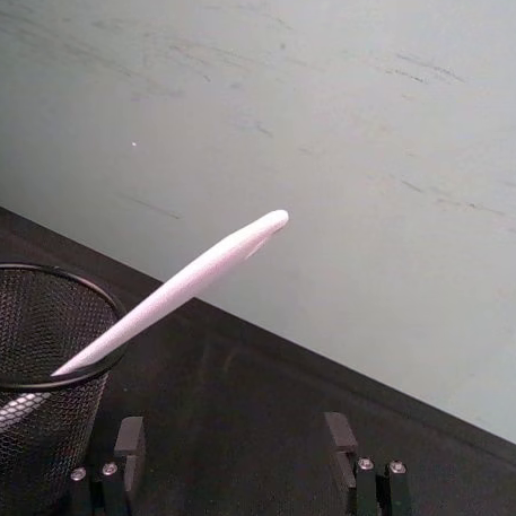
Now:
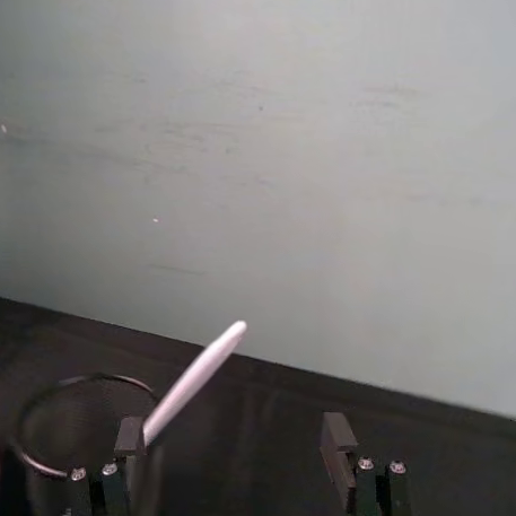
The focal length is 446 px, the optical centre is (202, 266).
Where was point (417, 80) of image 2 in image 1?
[455, 59]
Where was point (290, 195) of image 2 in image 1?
[288, 152]
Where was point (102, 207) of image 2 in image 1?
[77, 114]
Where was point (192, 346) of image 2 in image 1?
[153, 280]
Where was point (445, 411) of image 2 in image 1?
[412, 406]
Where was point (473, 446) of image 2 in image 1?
[437, 447]
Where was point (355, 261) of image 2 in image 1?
[335, 239]
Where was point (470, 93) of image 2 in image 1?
[504, 88]
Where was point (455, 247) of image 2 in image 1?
[439, 248]
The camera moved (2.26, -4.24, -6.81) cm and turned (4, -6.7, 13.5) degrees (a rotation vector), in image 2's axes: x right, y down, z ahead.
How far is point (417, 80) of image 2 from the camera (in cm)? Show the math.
Match in image 1: (455, 59)
Lens distortion: small
Without the rotation = (455, 59) rotated by (-4, 6.7, -13.5) degrees = (462, 22)
Parallax in y = 22 - 80 = -58 px
Pixels from centre = 22 - 266 = -244 px
Depth = (focal length · move down - pixels from centre · move ahead) / parallax = (446 · (-4.24) - (-244) · (-6.81)) / (-58) = (-1891.04 - 1661.64) / (-58) = -3552.68 / (-58) = 61.3 cm
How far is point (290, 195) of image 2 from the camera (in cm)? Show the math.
Match in image 1: (288, 152)
Lens distortion: small
Without the rotation = (288, 152) rotated by (-4, 6.7, -13.5) degrees = (315, 159)
Parallax in y = 159 - 195 = -36 px
Pixels from centre = 159 - 266 = -107 px
Depth = (focal length · move down - pixels from centre · move ahead) / parallax = (446 · (-4.24) - (-107) · (-6.81)) / (-36) = (-1891.04 - 728.67) / (-36) = -2619.71 / (-36) = 72.8 cm
